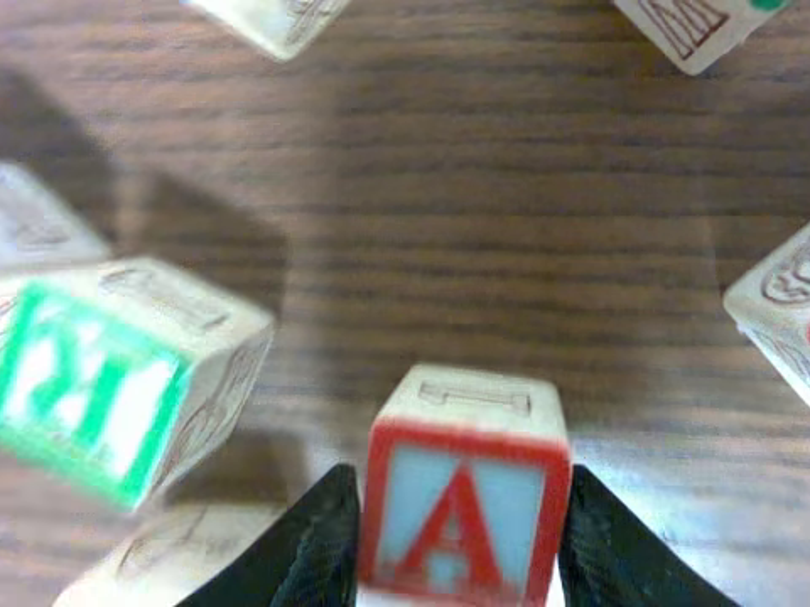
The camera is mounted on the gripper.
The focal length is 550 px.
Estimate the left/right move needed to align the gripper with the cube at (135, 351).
Left by 1.8 inches
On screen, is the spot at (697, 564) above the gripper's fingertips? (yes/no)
No
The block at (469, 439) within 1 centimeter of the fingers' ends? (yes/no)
No
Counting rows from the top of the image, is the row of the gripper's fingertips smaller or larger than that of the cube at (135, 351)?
Larger
